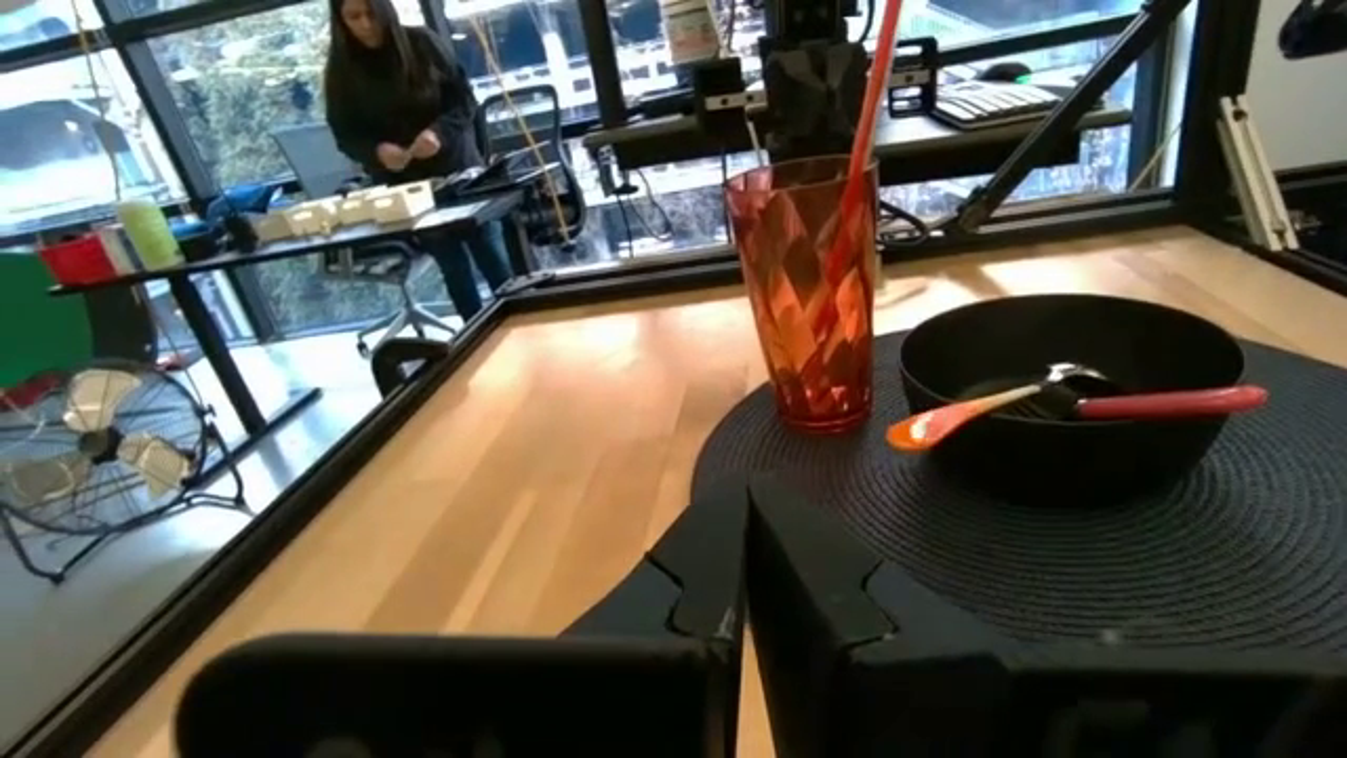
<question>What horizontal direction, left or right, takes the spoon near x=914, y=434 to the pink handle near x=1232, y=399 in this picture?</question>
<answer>Right</answer>
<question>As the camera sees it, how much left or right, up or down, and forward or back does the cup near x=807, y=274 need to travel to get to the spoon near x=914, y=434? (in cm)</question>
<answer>Right: 2.9 centimetres, down: 8.8 centimetres, back: 10.2 centimetres</answer>
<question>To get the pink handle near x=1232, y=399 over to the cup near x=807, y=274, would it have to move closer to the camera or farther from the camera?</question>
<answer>Farther</answer>
